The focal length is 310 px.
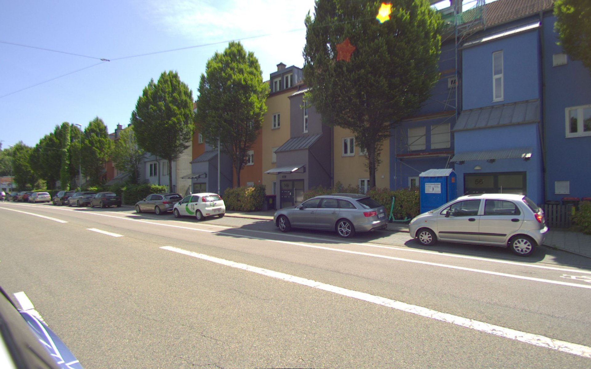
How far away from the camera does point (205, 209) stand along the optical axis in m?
17.5

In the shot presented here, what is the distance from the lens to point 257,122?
2632 centimetres

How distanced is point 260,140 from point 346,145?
8.20 metres

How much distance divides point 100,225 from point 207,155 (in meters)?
15.7

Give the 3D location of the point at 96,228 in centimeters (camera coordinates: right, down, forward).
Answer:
(-779, 176, 1232)

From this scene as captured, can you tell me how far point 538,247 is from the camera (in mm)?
7542

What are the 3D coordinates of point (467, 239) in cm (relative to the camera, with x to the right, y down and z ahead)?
(490, 150, 850)

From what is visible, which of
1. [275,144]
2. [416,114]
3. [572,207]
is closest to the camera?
[572,207]

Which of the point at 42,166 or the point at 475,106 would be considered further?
the point at 42,166

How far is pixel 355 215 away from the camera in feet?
34.8

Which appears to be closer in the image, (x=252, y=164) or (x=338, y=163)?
(x=338, y=163)

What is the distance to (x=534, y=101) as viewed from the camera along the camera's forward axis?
1292cm

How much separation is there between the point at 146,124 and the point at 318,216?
22329mm

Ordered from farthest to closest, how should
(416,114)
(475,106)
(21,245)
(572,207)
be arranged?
(416,114) > (475,106) > (572,207) > (21,245)

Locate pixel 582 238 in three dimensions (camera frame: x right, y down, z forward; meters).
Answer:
(8.59, 1.58, 9.03)

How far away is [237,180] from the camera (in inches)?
1102

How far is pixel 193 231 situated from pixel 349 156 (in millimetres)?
11516

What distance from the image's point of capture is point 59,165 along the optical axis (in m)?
47.9

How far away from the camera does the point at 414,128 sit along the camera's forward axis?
17.3m

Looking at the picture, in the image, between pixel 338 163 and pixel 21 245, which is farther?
pixel 338 163

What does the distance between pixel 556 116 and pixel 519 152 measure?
3302 mm

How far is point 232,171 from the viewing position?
28441 millimetres

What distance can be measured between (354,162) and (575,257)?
43.1 ft
